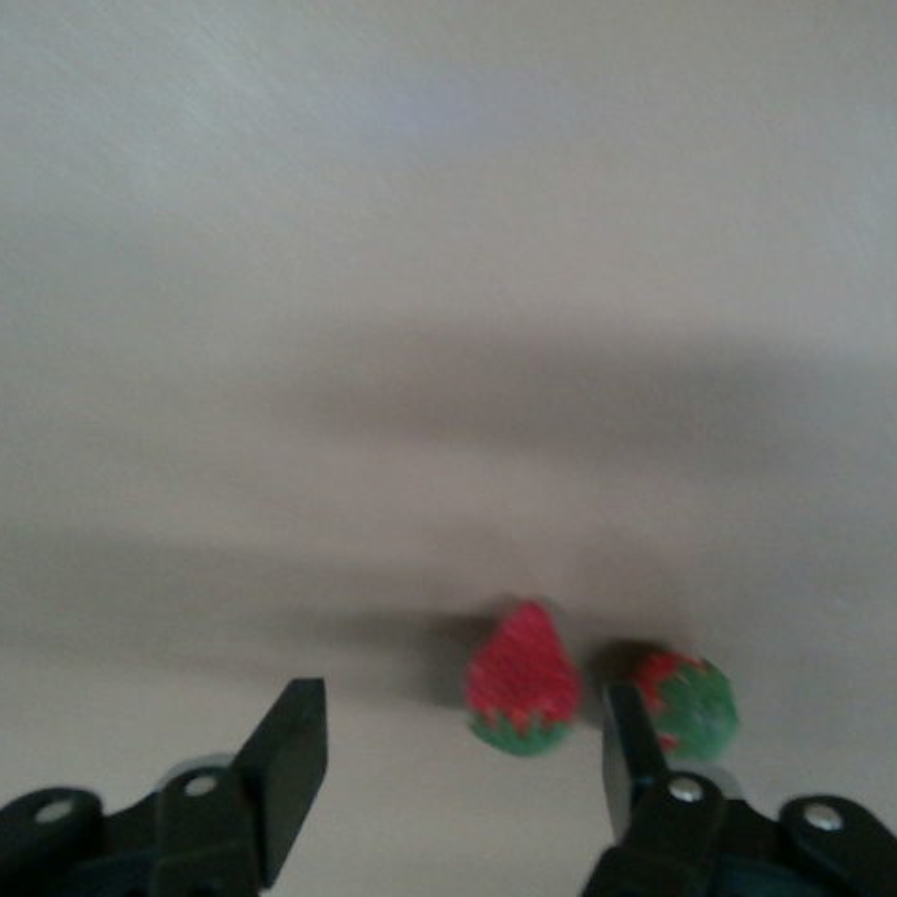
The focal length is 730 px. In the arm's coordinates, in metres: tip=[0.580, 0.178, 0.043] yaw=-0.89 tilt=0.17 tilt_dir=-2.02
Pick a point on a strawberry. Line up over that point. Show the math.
Strawberry: at (522, 681)
Going straight down, the gripper lands at: (465, 614)
Gap right in the image ~ 0.014 m
Gap up in the image ~ -0.010 m
Image right, in the arm's axes = (cos(yaw), sin(yaw)) = (cos(-0.89), sin(-0.89)) = (0.629, -0.777)
Image up, in the arm's axes = (-sin(yaw), cos(yaw)) = (0.777, 0.629)
Move = gap right * image right + gap up * image up = 0.014 * (0.629, -0.777) + (-0.010) * (0.777, 0.629) = (0.001, -0.017) m
Goal = tip + move = (0.580, 0.178) + (0.001, -0.017) = (0.581, 0.161) m
Length of the move = sqrt(0.001**2 + (-0.017)**2) = 0.017 m
Lined up to begin with (within 0.02 m)? 0.017 < 0.02, so yes
